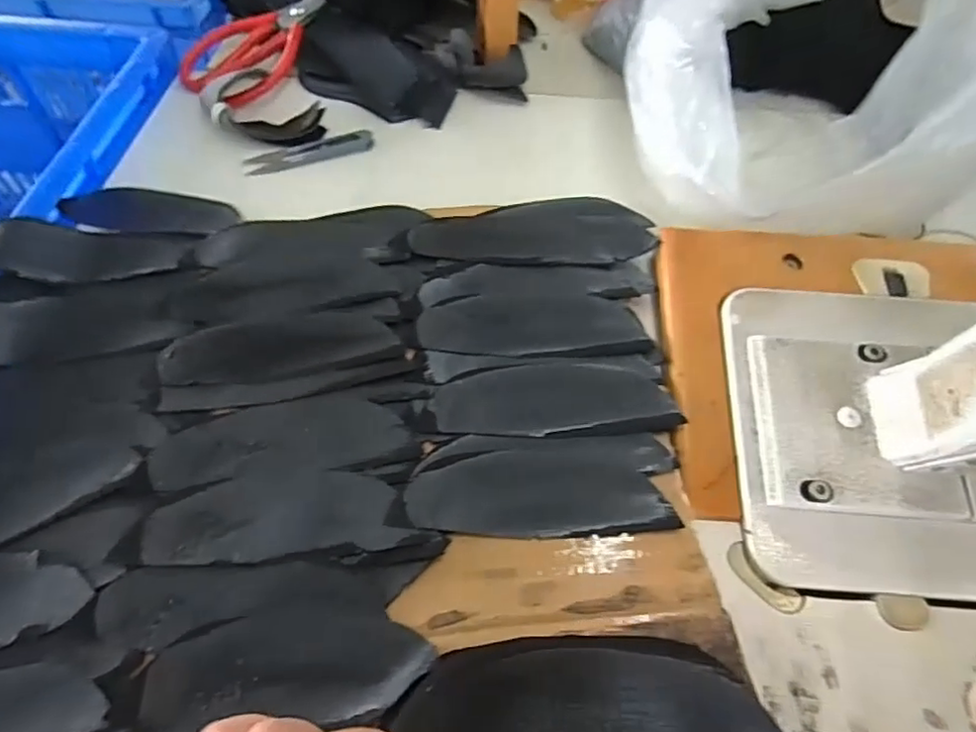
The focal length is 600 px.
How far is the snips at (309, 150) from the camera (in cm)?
47.9
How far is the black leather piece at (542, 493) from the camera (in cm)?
32.0
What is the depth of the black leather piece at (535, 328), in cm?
37.6
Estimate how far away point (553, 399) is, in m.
0.338
